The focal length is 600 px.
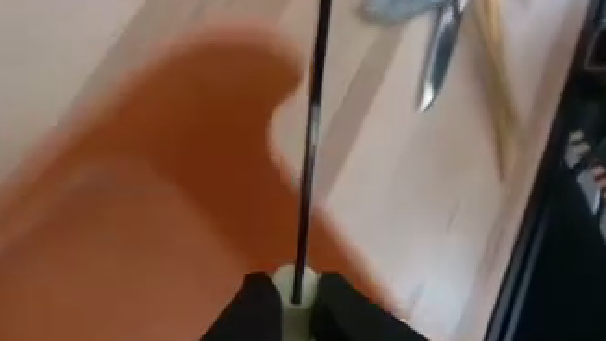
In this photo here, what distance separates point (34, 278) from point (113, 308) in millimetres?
27

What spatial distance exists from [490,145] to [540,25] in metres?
0.107

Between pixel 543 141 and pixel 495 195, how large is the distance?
0.066 m

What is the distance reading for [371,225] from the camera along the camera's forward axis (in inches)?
10.64

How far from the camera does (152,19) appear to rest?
0.685 feet

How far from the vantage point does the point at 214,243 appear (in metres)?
0.212

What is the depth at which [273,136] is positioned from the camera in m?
0.229

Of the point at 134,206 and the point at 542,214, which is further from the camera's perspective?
the point at 542,214

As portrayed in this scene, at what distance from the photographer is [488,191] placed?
0.334 meters

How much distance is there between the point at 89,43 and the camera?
19.1 cm

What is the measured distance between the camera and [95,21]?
0.194m

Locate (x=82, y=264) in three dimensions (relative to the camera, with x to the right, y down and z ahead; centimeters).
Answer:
(-6.8, 2.9, 17.9)

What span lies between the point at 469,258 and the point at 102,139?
0.204 m

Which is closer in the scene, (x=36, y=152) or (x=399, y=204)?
(x=36, y=152)

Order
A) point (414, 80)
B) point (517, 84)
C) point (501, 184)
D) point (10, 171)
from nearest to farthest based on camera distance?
point (10, 171)
point (414, 80)
point (501, 184)
point (517, 84)

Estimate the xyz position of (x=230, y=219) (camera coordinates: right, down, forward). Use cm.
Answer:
(-2.7, 1.8, 21.9)

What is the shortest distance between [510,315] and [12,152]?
268 millimetres

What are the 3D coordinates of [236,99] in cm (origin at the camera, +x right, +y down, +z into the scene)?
(-2.6, -2.7, 22.7)

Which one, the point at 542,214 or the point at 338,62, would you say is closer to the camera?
the point at 338,62

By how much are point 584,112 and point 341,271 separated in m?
0.243

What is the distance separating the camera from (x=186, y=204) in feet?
0.679

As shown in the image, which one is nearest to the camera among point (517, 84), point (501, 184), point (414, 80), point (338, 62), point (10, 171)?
point (10, 171)

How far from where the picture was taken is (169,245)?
20.0cm
